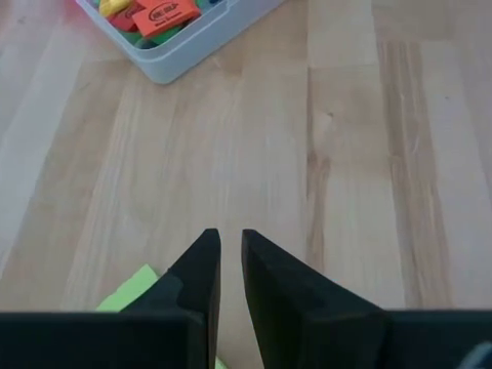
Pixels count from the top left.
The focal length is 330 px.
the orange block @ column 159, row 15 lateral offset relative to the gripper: 1.7 inches left.
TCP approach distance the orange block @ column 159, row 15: 7.3 inches.
